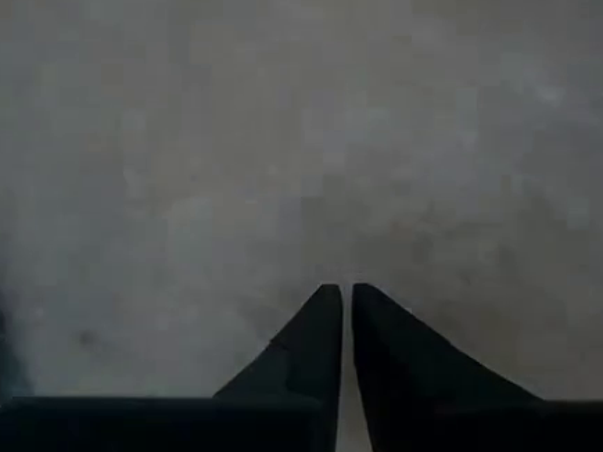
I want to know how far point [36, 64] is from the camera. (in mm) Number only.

154

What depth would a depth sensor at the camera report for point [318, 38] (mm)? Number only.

127

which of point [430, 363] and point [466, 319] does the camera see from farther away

point [466, 319]

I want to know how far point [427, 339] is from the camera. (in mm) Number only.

75

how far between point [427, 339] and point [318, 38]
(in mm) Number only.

91

